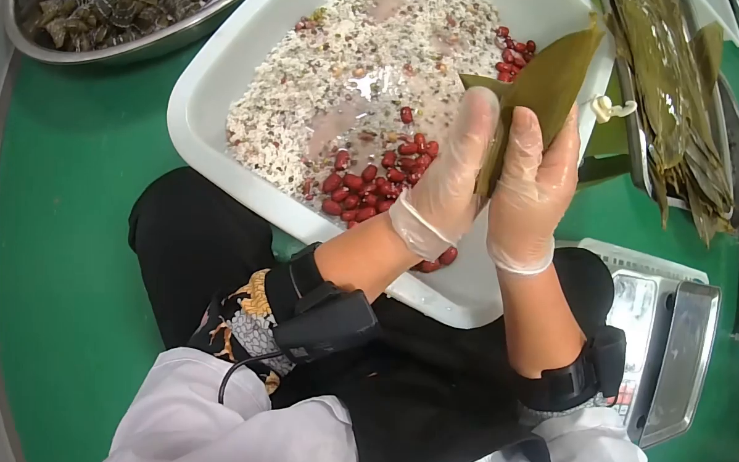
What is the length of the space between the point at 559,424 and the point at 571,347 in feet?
0.246

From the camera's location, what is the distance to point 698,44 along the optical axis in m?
0.517

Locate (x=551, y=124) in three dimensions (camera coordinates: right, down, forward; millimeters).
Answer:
(120, -73, 226)

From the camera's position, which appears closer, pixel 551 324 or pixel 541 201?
pixel 541 201

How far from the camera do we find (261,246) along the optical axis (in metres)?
0.343

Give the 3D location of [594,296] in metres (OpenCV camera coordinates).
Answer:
(0.330, 0.090, 0.480)

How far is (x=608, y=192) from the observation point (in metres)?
0.988

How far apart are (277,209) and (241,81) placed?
18.5 cm

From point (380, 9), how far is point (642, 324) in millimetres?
696

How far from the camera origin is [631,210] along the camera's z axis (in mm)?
1051

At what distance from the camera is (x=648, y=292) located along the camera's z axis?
53.8cm

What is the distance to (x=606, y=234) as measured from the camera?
3.555ft

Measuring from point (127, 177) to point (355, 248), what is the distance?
2.339 ft

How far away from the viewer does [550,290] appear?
28.1 cm

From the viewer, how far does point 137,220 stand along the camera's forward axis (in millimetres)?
320

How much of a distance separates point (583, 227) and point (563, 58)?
1.004 metres

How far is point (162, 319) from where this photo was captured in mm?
340

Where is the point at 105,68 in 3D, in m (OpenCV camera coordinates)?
(-0.618, -0.400, 0.676)

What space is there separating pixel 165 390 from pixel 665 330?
2.513 feet
